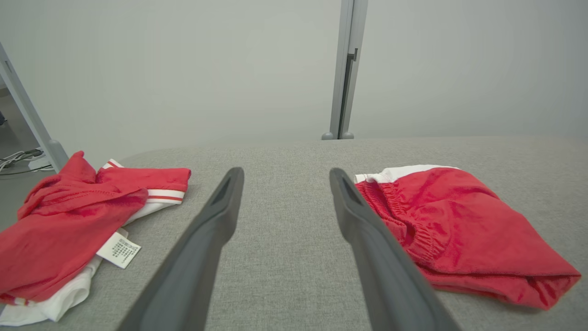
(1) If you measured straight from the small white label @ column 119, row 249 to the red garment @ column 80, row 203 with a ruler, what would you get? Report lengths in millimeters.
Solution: Approximately 62 mm.
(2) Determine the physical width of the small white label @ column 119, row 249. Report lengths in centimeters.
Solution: Maybe 3.0 cm.
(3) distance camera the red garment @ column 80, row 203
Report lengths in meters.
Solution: Around 0.222 m.
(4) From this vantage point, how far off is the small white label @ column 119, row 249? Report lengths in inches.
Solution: Roughly 8.8 in from the viewpoint.
